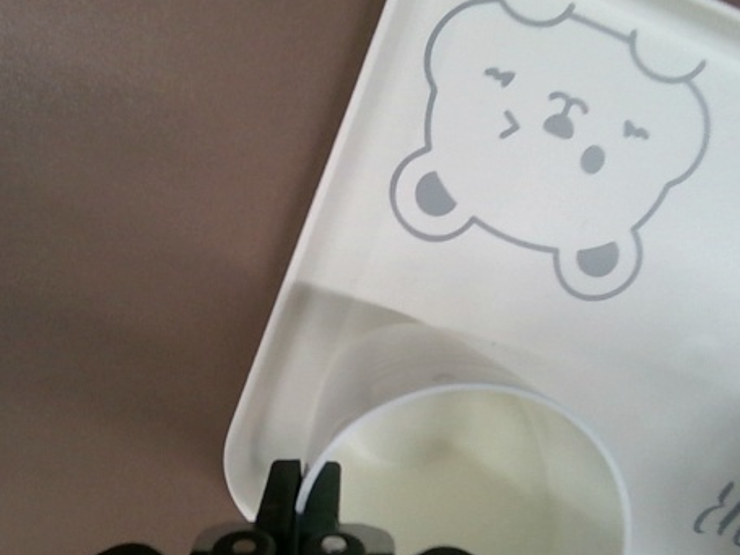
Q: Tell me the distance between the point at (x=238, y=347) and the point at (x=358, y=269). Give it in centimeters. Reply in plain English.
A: Approximately 5.1 cm.
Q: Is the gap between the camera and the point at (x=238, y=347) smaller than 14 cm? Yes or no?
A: No
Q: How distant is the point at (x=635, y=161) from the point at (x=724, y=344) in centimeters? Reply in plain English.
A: 7.6 cm
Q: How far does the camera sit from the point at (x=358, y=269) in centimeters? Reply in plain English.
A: The point at (x=358, y=269) sits about 21.7 cm away.
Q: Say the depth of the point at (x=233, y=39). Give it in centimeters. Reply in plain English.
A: 20.7 cm from the camera.
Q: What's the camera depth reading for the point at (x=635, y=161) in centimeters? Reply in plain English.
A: It's 22.1 cm away.
